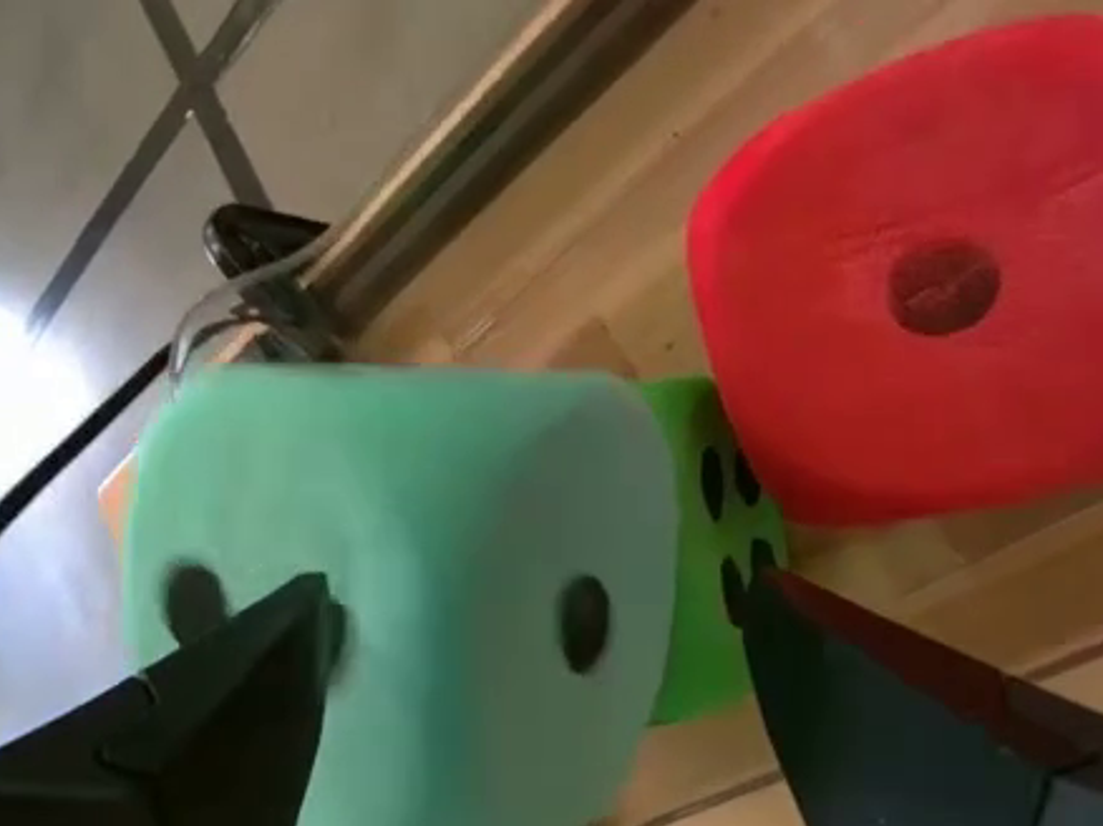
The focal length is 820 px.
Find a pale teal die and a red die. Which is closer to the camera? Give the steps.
Pale teal die: at (409, 580), depth ~ 11.2 cm
Red die: at (978, 278), depth ~ 13.7 cm
Comparison: 11.2 < 13.7
Closer: pale teal die
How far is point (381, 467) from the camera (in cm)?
11.5
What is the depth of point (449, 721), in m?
0.116
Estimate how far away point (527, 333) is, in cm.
28.0
